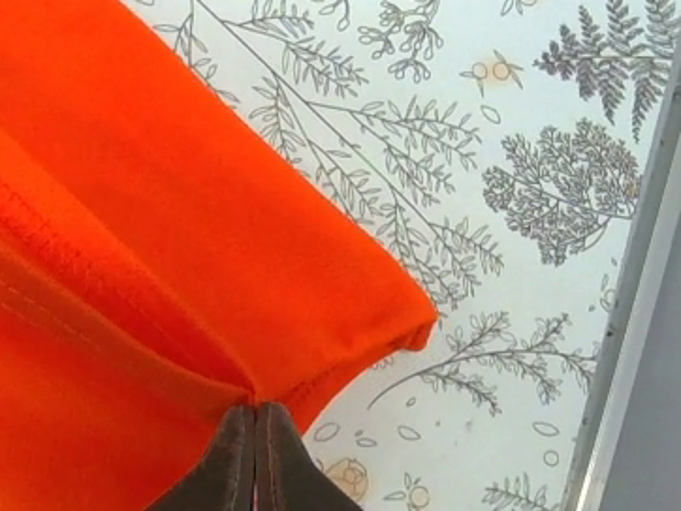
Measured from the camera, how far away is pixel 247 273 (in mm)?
243

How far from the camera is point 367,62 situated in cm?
27.8

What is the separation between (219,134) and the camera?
0.824 ft

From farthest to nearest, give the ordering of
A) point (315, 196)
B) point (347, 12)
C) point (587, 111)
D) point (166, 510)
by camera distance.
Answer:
1. point (587, 111)
2. point (347, 12)
3. point (315, 196)
4. point (166, 510)

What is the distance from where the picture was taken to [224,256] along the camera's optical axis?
0.797 feet

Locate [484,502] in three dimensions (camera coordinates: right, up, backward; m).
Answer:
(0.053, -0.091, -0.271)

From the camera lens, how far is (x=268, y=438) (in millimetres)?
119

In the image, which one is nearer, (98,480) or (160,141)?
(98,480)

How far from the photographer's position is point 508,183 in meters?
0.291

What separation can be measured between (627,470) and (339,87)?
0.198 m

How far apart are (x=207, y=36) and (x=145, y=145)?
0.152 ft

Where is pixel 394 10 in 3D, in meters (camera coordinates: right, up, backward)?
(0.019, 0.090, -0.284)

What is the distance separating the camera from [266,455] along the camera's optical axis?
4.37 inches

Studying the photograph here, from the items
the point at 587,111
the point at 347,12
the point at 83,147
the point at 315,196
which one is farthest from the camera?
the point at 587,111

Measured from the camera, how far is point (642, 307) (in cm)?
31.6

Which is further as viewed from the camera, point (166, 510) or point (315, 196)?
point (315, 196)

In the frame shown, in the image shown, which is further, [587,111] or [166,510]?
[587,111]

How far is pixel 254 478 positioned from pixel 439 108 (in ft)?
0.681

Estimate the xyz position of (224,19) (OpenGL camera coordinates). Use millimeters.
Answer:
(-41, 82, -262)

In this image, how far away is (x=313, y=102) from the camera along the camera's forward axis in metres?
0.269

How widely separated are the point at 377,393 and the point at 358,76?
0.376 ft

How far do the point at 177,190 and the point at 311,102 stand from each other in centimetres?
6.0

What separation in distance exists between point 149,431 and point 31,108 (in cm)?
11.3
